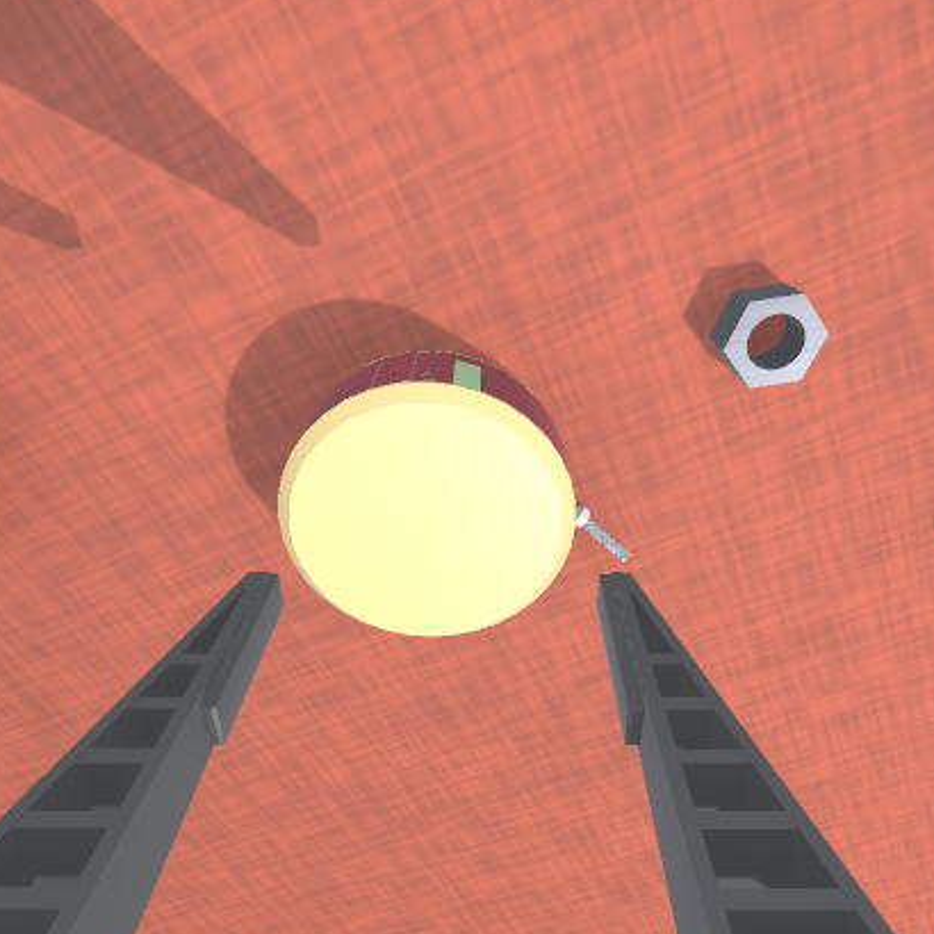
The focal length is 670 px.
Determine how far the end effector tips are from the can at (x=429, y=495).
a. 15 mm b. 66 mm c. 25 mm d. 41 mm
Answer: b. 66 mm
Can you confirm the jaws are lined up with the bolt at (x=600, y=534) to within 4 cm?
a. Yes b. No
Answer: b. No
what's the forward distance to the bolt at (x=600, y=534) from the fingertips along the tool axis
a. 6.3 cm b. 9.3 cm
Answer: b. 9.3 cm
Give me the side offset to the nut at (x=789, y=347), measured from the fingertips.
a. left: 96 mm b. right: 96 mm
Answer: b. right: 96 mm
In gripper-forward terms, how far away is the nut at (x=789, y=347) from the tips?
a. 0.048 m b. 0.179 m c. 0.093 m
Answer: c. 0.093 m
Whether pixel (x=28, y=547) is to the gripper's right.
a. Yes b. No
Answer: b. No
